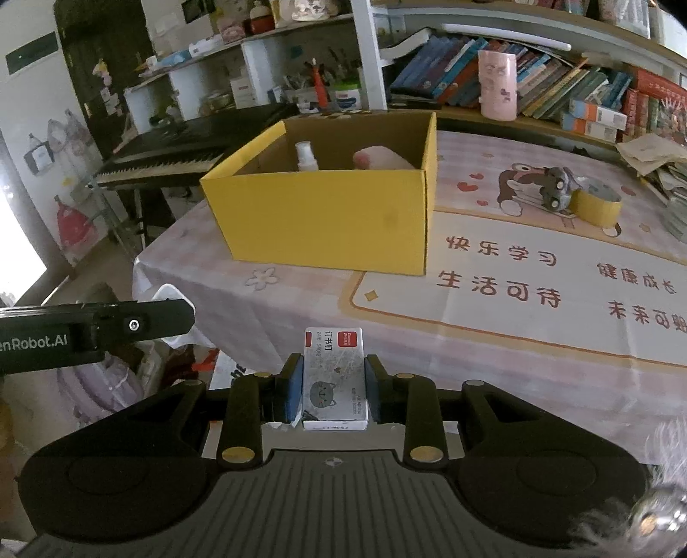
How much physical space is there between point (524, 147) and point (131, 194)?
7.957 ft

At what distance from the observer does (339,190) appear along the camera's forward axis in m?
0.277

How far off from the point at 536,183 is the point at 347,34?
76.8 cm

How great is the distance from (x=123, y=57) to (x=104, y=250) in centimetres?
154.2

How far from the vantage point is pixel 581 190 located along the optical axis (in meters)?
0.329

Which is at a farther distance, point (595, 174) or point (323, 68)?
point (323, 68)

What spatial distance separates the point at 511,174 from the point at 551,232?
17.6cm

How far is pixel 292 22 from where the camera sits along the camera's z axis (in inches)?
22.41

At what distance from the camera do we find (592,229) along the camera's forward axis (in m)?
0.328

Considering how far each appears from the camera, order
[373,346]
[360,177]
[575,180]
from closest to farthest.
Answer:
[360,177] < [373,346] < [575,180]

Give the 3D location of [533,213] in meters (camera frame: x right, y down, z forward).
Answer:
(0.280, -0.099, 0.372)

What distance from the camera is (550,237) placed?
0.332 m

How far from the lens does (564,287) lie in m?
0.273

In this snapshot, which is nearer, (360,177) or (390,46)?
(360,177)

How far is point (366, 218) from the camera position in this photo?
0.954 feet

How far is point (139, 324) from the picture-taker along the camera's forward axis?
11.6 centimetres

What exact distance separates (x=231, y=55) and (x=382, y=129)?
1.040 meters

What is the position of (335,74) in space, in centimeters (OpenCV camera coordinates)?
(1.2, -65.9, 85.0)

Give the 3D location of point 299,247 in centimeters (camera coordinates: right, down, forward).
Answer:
(-3.4, -4.1, 34.4)

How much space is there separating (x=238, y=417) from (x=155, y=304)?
0.082 m

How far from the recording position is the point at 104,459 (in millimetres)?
46

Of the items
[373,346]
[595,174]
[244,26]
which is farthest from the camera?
[244,26]

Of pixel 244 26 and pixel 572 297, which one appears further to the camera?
pixel 244 26
